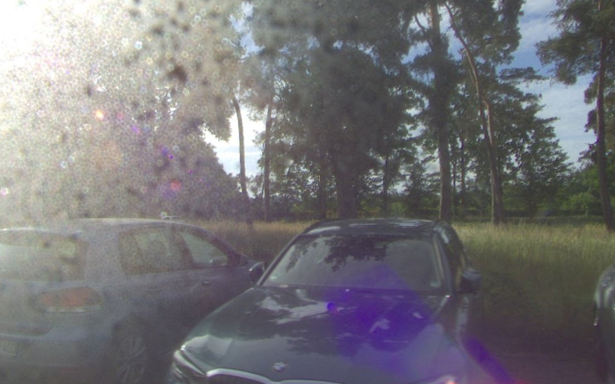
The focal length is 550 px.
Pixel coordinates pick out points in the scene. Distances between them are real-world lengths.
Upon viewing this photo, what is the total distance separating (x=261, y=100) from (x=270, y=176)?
45.9 meters

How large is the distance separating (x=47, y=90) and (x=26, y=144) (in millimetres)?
7350

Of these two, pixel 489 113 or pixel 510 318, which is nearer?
pixel 510 318

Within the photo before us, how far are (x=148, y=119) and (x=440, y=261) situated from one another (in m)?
20.8

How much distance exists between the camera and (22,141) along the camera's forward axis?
29869 mm

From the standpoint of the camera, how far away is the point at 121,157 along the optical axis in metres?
24.7

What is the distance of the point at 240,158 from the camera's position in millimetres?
38959

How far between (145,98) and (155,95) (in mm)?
472

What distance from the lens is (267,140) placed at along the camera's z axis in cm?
5145

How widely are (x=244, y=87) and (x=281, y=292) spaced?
15.6 feet

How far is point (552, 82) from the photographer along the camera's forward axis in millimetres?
38081

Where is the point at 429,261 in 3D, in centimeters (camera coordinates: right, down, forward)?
(106, 60, 504)

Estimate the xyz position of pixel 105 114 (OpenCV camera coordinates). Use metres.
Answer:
(-8.42, -3.11, 22.34)

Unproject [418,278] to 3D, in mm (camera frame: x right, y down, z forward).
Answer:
(987, 757, 5111)

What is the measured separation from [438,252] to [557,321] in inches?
102

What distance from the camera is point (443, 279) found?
165 inches

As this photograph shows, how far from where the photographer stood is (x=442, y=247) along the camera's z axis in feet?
15.3

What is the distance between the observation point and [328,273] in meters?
5.40

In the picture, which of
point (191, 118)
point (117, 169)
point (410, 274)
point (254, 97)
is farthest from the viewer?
point (117, 169)

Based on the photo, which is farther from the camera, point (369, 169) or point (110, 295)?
point (369, 169)

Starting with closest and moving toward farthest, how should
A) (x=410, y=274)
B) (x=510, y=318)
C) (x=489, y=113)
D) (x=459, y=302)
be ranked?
1. (x=459, y=302)
2. (x=410, y=274)
3. (x=510, y=318)
4. (x=489, y=113)

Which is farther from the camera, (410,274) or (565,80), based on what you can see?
(565,80)

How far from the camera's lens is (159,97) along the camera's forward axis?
82.9 ft
